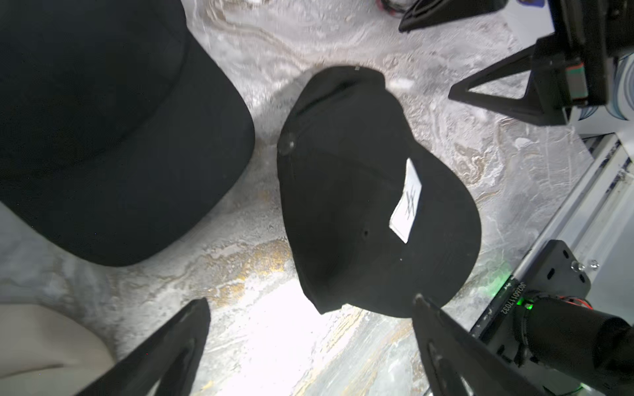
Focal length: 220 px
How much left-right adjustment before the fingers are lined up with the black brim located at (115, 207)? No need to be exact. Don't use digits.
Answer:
fifteen centimetres left
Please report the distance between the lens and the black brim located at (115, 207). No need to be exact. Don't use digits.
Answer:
sixteen centimetres
